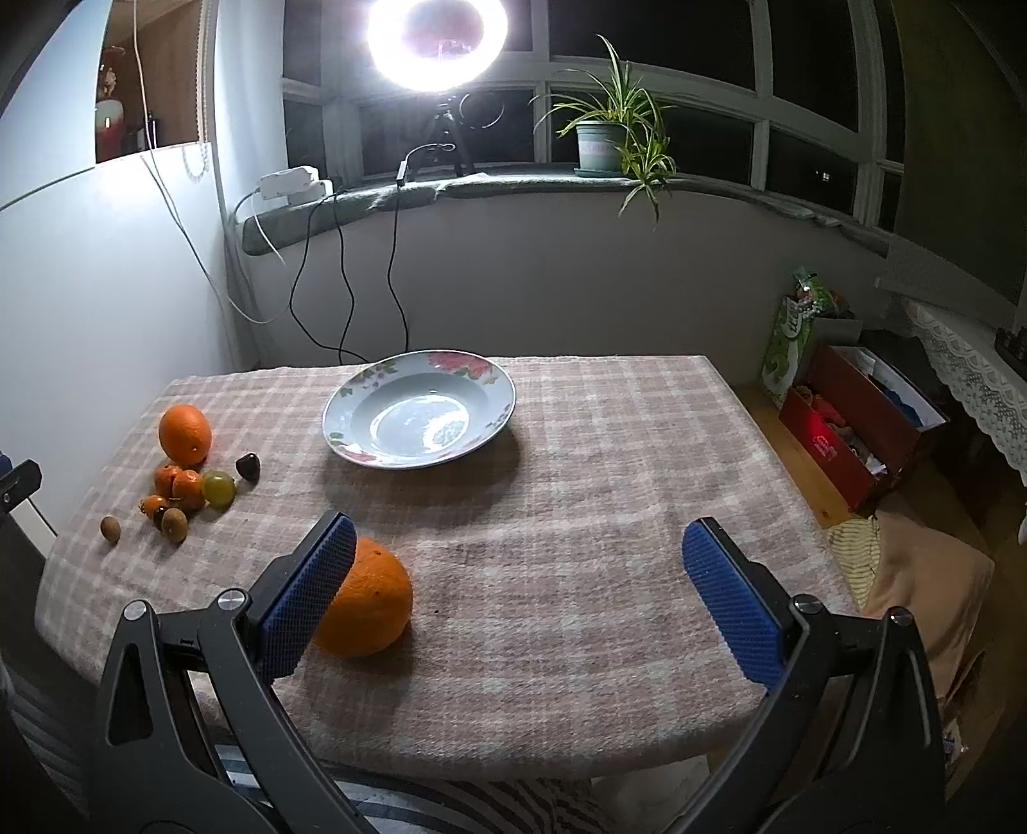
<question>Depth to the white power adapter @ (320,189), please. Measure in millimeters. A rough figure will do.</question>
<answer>616</answer>
